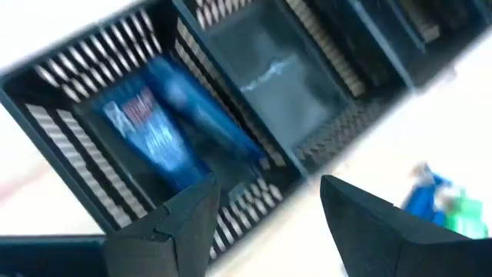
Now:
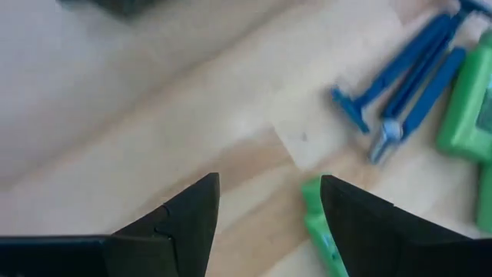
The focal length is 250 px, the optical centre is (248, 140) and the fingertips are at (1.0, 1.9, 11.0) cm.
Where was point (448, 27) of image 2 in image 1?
[427, 198]
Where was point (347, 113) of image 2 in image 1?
out of view
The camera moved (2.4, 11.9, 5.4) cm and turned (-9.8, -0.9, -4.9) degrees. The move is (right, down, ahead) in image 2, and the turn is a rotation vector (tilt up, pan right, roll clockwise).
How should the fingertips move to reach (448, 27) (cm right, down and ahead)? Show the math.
In image 1: (427, 198)
Lens distortion: small
Without the rotation = (427, 198) rotated by (9.8, 0.9, 4.9) degrees = (424, 170)
Parallax in y = 170 - 27 = 143 px
Pixels from centre = 170 - 140 = 30 px
Depth = (focal length * move down - pixels from centre * move ahead) / parallax = (250 * 11.9 - 30 * 5.4) / 143 = (2975 - 162) / 143 = 2813 / 143 = 19.7 cm
Right of the camera ≈ 16.0 cm
Down from the camera ≈ -9.1 cm
Offset = (right, down, depth) - fingertips = (16.0, -9.1, 19.7) - (1.0, 1.9, 11.0) = (15.0, -11.0, 8.7) cm
Between the fingers? no
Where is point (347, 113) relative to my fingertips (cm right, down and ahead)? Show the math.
In image 1: out of view, so can't triangulate
Depth ≈ 17.4 cm
Right of the camera = (x - centre x) * depth / focal length = (347 - 248) * 17.4 / 250 = 6.9 cm
Down from the camera = (y - centre y) * depth / focal length = (113 - 140) * 17.4 / 250 = -1.9 cm
Offset = (right, down, depth) - fingertips = (6.9, -1.9, 17.4) - (1.0, 1.9, 11.0) = (5.9, -3.8, 6.4) cm
Between the fingers? no
